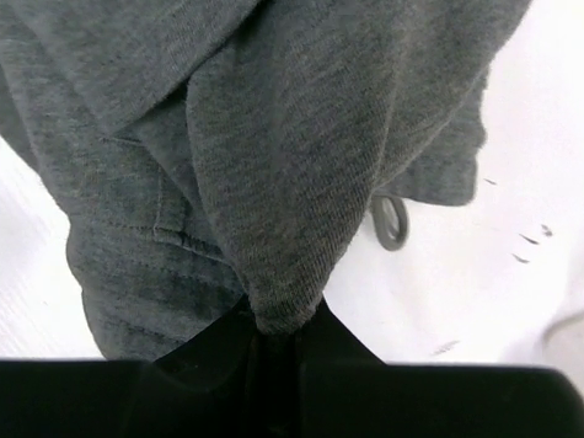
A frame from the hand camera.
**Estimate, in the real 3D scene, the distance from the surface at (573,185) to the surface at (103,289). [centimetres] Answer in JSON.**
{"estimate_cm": 25.0}

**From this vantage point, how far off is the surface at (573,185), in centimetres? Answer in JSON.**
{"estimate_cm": 26.7}

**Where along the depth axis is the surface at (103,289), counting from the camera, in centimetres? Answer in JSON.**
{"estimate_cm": 15.5}

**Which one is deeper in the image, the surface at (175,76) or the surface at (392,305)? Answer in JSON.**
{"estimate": "surface at (392,305)"}

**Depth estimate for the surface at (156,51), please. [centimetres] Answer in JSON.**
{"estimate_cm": 12.7}

